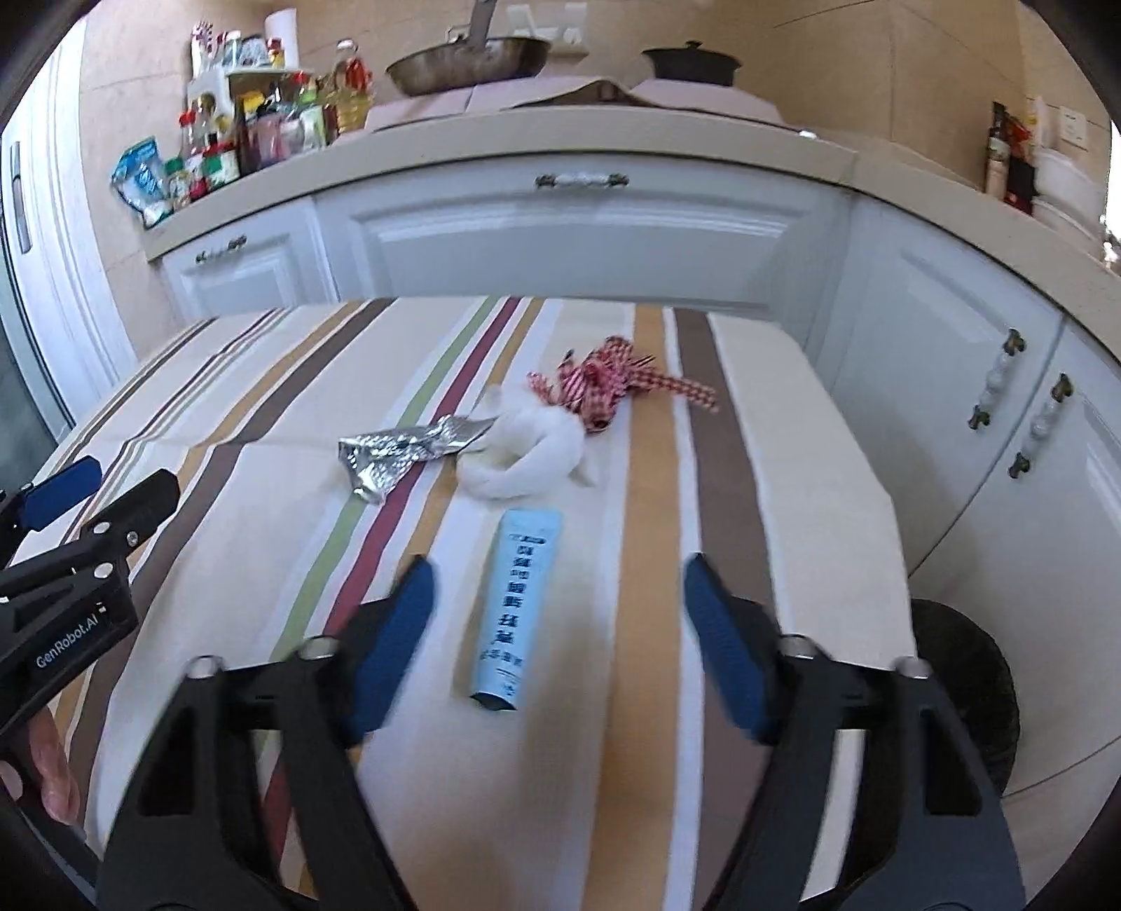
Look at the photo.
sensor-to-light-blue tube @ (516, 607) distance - 13.7 centimetres
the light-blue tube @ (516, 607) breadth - 1.9 centimetres
